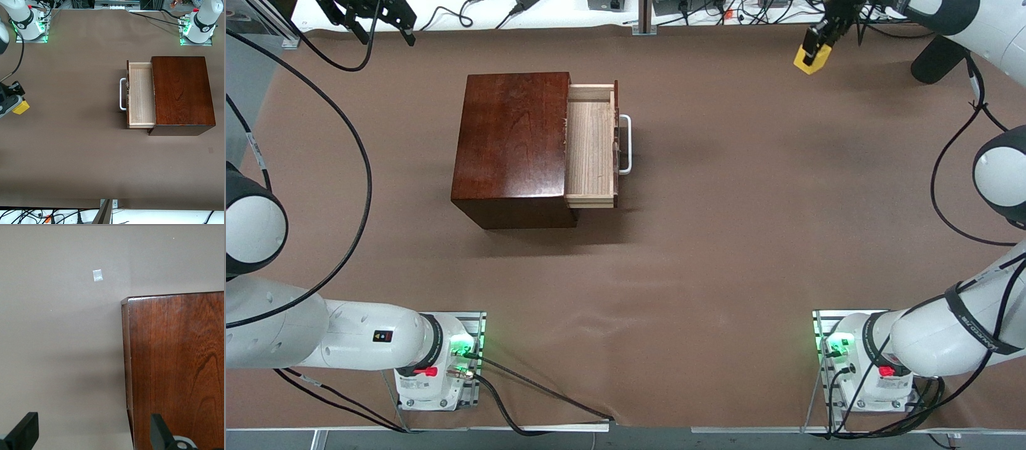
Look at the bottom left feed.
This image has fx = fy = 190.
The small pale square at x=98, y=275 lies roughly 0.448 meters from the fingertips.
